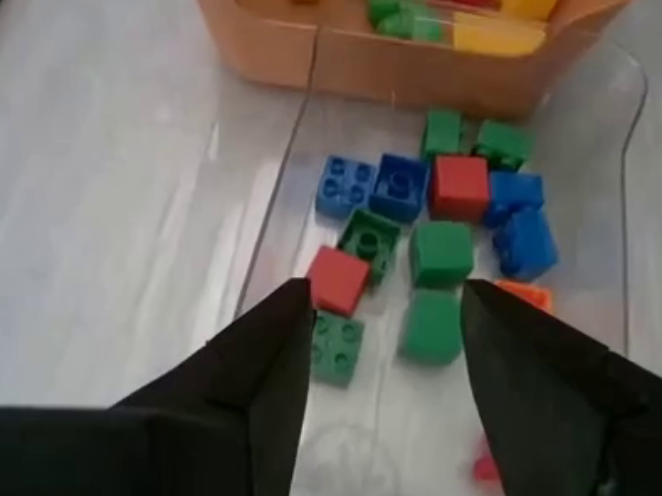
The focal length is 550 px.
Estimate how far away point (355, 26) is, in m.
0.425
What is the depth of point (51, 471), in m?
0.037
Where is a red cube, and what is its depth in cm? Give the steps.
Location: (338, 273)
Edges: (325, 308), (345, 253)
Apparent size = sqrt((345 - 325)^2 + (308 - 253)^2) = 59 px
Real size: about 3.2 cm
Depth = focal length * real size / apparent size = 550 * 3.2 / 59 = 29.8 cm
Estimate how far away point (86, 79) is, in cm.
39.6
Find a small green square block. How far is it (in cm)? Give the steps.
Location: (430, 337)
Edges: (430, 290), (430, 364)
Apparent size = 364 - 290 = 74 px
Real size: about 3.9 cm
Depth = focal length * real size / apparent size = 550 * 3.9 / 74 = 29.0 cm
